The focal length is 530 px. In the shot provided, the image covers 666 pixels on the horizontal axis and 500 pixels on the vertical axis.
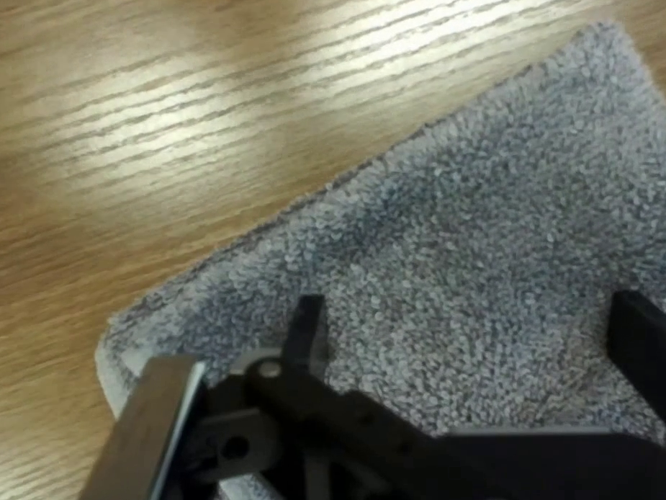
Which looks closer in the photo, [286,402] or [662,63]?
[286,402]

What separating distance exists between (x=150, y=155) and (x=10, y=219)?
0.165ft

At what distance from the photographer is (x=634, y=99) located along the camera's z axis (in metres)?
0.16

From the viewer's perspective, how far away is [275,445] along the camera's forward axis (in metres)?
0.11

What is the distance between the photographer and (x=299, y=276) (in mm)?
171

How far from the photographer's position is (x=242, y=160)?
0.18 m

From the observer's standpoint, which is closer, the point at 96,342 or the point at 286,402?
the point at 286,402

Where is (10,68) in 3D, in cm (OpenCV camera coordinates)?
(-10.4, -5.9, 18.4)

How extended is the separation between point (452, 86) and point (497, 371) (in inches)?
3.76

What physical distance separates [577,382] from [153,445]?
0.430ft

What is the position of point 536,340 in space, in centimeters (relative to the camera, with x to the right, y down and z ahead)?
(6.6, 2.9, 16.5)

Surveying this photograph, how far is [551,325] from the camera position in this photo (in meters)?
0.17

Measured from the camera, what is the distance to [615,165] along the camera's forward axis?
161 mm

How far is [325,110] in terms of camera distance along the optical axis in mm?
181

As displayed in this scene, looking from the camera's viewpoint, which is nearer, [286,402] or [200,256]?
[286,402]

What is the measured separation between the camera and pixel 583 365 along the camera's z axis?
0.16 metres

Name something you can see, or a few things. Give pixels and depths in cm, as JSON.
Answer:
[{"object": "folded grey terry cloth", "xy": [467, 268], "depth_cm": 16.7}]

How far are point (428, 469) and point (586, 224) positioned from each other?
116 millimetres
